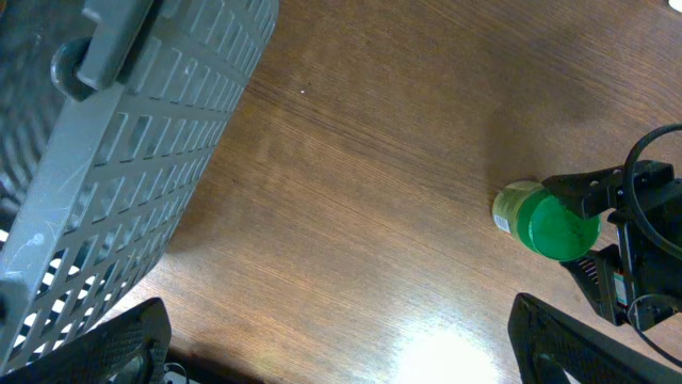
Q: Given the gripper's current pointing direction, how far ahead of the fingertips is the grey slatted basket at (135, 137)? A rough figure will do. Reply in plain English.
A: It's 11 centimetres.
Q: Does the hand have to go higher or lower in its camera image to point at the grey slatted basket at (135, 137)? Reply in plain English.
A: Move the hand up.
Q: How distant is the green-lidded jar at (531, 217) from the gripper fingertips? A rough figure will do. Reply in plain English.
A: 27 centimetres from the fingertips.
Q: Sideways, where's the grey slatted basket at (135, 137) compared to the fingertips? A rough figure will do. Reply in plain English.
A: From here, 11 centimetres to the left.
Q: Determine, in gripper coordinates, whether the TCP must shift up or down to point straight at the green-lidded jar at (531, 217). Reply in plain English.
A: It's down.
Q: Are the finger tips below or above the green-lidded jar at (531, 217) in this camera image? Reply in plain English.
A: The finger tips appear below the green-lidded jar at (531, 217) in the camera image.
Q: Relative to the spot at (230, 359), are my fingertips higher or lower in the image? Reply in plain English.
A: The fingertips are higher in the image.
